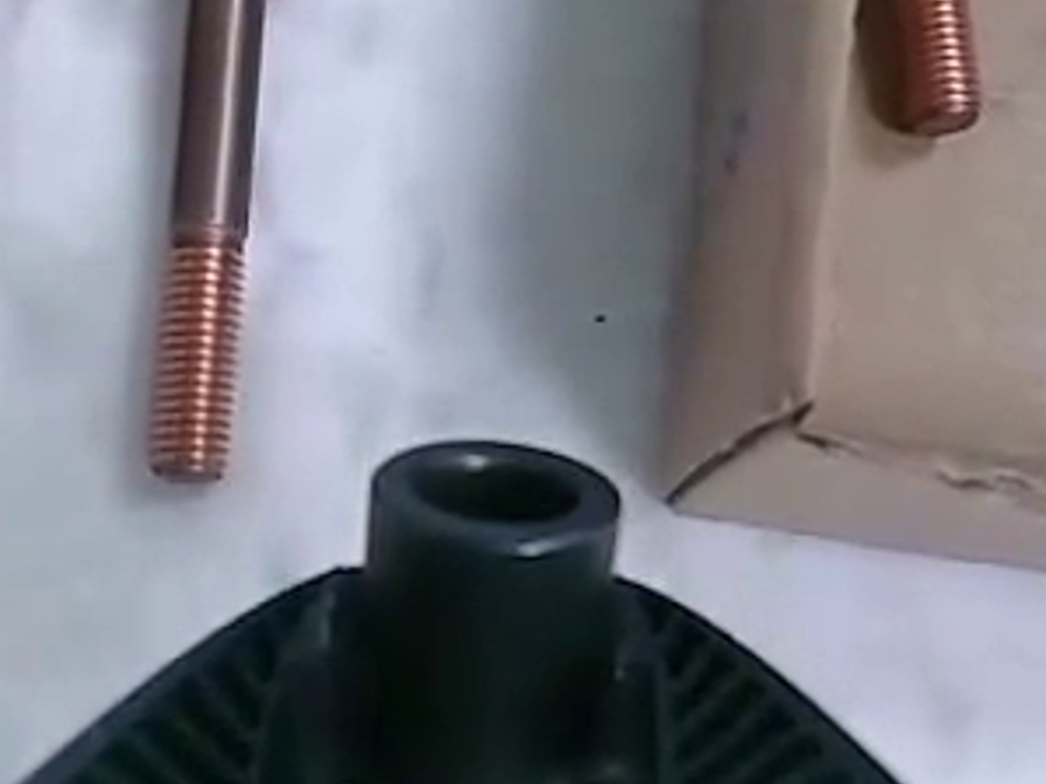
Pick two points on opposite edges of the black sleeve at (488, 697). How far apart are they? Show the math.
Physical span: about 2.5 cm
Edge pixels: (326, 702), (648, 693)
Apparent span = sqrt((648 - 326)^2 + (702 - 693)^2) = 322 px
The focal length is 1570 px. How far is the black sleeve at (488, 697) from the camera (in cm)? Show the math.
Depth = focal length * physical span / apparent span = 1570 * 2.5 / 322 = 12.2 cm
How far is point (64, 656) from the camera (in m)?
0.181
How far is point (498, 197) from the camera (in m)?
0.202
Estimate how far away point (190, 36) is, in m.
0.194
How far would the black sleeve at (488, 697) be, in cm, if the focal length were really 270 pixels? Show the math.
Depth = focal length * physical span / apparent span = 270 * 2.5 / 322 = 2.1 cm
